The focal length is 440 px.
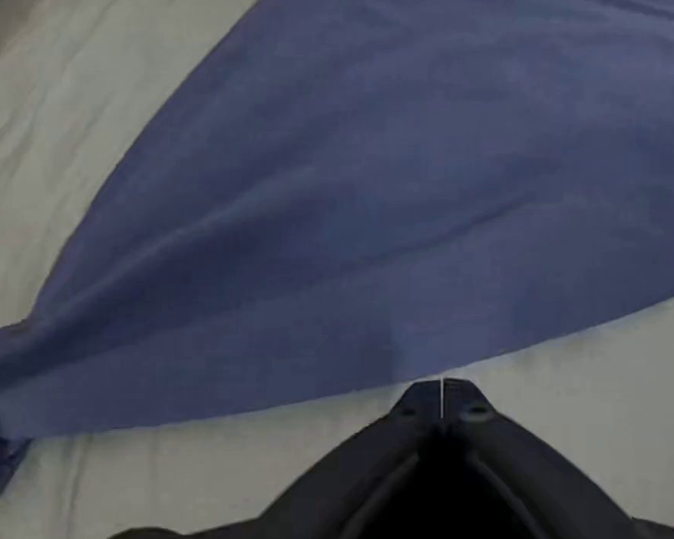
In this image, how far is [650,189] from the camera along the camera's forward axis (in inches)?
6.84

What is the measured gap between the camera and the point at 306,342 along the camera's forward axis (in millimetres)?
182

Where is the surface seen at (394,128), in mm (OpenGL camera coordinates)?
(28, 71, -210)

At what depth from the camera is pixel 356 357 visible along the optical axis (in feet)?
0.578

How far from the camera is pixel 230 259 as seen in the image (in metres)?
0.201

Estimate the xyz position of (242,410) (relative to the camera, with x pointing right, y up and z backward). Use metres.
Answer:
(-0.041, -0.059, -0.178)

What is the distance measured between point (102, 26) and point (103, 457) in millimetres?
350

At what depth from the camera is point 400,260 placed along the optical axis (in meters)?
0.187

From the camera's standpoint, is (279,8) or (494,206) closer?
(494,206)

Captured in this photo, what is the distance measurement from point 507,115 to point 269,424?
0.185 meters

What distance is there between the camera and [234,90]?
245 millimetres

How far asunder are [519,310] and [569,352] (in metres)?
0.028

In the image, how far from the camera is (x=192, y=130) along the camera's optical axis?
0.238 m

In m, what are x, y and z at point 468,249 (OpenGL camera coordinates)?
(0.056, 0.008, -0.182)

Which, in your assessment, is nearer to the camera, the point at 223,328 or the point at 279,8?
the point at 223,328

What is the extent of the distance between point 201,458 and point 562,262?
176 millimetres

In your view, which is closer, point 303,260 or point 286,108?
point 303,260

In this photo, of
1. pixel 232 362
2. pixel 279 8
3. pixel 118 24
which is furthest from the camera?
pixel 118 24

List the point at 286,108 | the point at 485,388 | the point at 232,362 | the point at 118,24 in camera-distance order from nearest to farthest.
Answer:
the point at 485,388 < the point at 232,362 < the point at 286,108 < the point at 118,24

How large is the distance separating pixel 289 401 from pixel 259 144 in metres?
0.129

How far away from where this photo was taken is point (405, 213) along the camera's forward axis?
194 millimetres

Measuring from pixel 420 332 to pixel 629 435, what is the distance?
96 mm

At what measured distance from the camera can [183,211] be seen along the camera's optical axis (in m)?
0.215
